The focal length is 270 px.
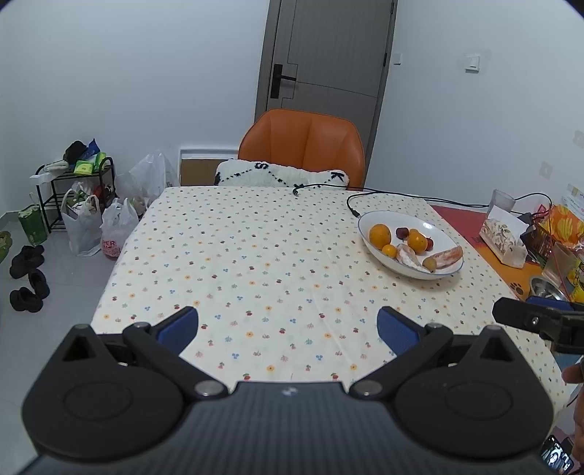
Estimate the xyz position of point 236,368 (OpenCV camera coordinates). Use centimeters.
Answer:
(-5.2, 12.3, 24.6)

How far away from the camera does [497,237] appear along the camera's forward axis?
519mm

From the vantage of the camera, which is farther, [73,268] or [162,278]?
[73,268]

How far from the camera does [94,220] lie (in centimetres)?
132.1

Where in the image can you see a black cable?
[365,192]

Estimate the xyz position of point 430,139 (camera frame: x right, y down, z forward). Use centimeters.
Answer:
(77.1, -57.1, 125.8)

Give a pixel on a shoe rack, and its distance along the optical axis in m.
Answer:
(69,176), 1.307 m

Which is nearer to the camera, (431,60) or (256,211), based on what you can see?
(256,211)

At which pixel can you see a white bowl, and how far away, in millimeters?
(447, 238), 469 millimeters

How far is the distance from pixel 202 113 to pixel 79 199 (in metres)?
0.973

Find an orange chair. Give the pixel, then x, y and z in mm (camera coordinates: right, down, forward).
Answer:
(303, 146), at (55, -377, 1006)

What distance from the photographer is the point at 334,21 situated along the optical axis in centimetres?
131.4

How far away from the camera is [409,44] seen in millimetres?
1258

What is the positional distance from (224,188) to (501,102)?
1.144 m

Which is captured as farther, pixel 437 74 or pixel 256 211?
pixel 437 74

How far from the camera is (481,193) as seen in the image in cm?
95.8

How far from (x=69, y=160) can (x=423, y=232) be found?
1977 mm

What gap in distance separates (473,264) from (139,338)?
0.578 m

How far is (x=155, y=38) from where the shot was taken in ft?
3.864

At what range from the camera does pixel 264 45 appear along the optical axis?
1355mm

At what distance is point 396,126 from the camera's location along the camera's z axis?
1552 mm
